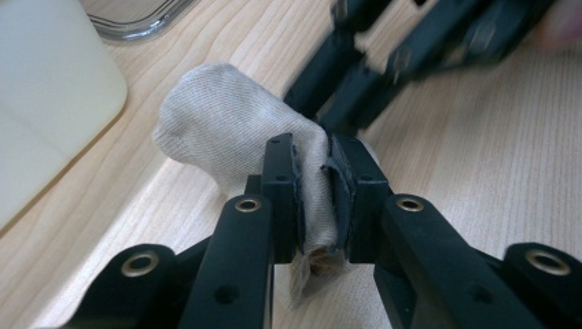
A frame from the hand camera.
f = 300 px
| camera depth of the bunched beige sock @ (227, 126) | 9.4 centimetres |
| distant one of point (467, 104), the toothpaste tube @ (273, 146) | not in this picture |
